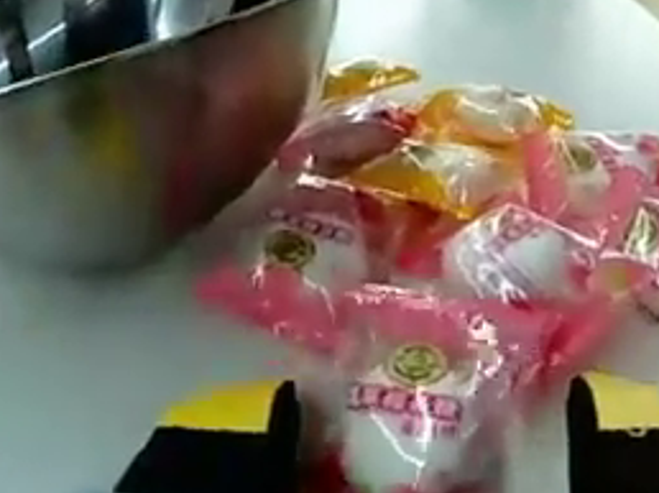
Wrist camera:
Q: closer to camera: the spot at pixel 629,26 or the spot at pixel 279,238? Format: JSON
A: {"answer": "spot at pixel 279,238"}
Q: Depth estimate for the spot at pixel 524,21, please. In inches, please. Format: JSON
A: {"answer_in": 14.1}
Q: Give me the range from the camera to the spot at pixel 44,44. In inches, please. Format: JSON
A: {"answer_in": 8.2}
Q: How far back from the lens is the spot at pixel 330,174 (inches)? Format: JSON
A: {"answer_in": 7.7}
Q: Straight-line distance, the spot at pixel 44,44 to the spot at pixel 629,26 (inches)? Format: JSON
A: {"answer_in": 15.4}
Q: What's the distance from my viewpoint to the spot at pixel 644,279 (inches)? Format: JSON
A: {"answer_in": 5.2}
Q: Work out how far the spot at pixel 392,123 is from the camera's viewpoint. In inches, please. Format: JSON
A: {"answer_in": 8.5}
